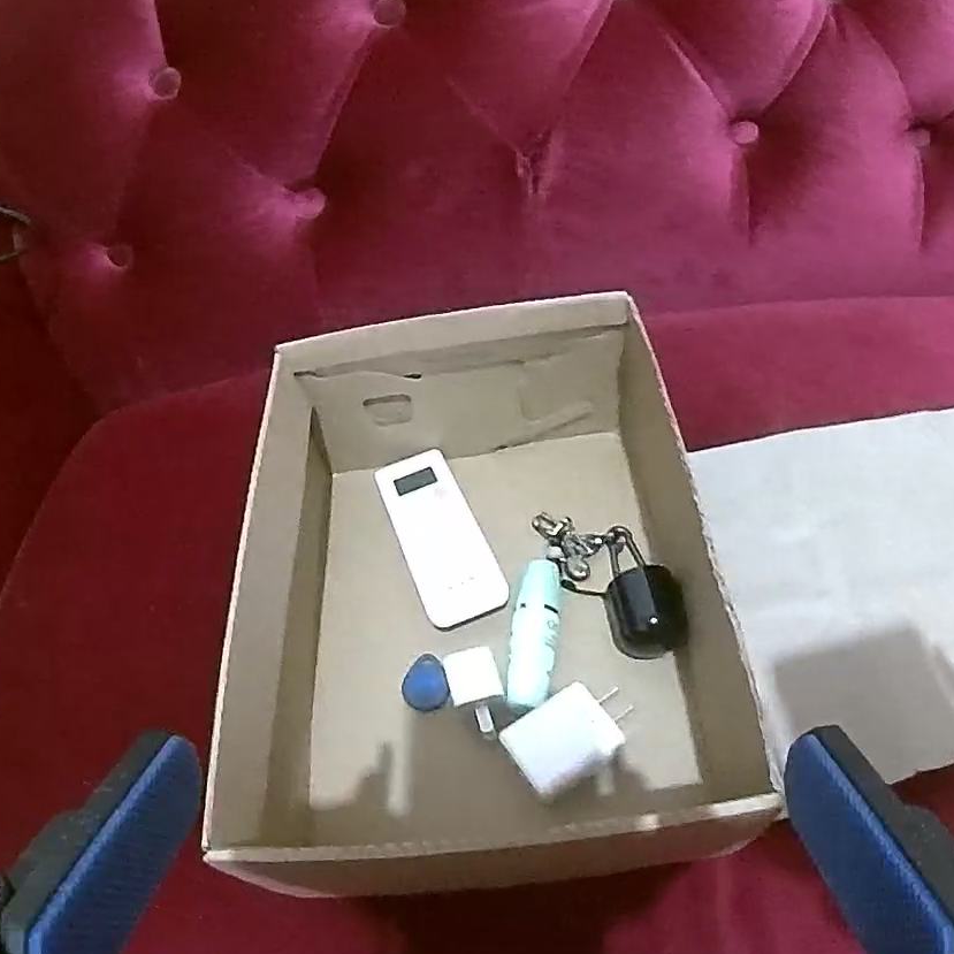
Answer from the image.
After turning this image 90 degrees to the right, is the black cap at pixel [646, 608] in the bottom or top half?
bottom
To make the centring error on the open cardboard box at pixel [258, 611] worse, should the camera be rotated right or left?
right
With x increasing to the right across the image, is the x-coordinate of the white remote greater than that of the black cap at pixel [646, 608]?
no
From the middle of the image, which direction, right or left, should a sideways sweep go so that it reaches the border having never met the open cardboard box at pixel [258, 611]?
right
